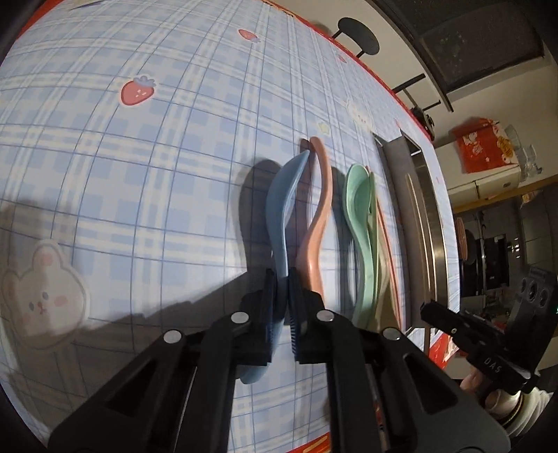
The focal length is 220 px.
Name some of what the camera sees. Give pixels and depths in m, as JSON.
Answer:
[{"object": "pink spoon", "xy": [319, 216], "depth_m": 0.140}, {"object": "blue spoon", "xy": [280, 209], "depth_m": 0.123}, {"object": "green spoon", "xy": [359, 209], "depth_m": 0.187}]

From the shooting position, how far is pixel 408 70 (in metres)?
0.953

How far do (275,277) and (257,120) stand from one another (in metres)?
0.117

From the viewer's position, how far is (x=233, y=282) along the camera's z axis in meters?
0.118

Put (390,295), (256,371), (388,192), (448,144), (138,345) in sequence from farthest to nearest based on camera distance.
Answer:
(448,144) → (388,192) → (390,295) → (256,371) → (138,345)

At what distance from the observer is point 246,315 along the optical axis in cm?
7.8

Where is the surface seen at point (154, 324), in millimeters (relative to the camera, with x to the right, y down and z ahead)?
(-63, 51, 87)

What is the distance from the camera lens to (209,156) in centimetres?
12.5

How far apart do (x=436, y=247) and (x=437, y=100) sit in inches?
65.42

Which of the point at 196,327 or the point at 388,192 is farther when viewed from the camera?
the point at 388,192

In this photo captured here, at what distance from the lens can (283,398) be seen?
11.4cm

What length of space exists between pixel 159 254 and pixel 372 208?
6.98 inches

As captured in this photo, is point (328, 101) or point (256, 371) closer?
point (256, 371)

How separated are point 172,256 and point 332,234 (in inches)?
4.84

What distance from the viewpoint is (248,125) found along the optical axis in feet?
0.485

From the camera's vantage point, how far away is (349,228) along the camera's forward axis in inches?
6.91

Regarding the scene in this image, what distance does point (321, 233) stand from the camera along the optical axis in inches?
5.34

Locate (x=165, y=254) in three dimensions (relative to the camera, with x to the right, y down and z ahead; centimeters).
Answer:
(-5.9, 1.6, 9.9)
